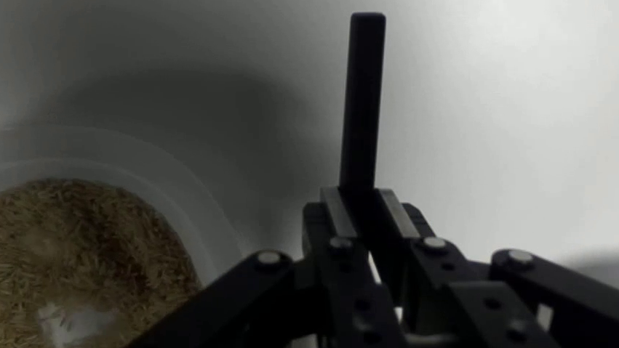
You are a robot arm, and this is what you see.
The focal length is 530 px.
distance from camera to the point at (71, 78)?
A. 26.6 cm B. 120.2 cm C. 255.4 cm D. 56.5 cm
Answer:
A. 26.6 cm
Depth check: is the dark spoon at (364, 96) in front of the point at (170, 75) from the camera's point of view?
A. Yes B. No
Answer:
A. Yes
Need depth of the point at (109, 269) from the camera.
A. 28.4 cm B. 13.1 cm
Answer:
A. 28.4 cm
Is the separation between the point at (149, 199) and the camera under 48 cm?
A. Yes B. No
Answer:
A. Yes
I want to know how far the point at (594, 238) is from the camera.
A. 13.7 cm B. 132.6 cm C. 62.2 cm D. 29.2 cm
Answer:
D. 29.2 cm
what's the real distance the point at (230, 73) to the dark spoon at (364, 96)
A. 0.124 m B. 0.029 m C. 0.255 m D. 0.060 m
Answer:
A. 0.124 m
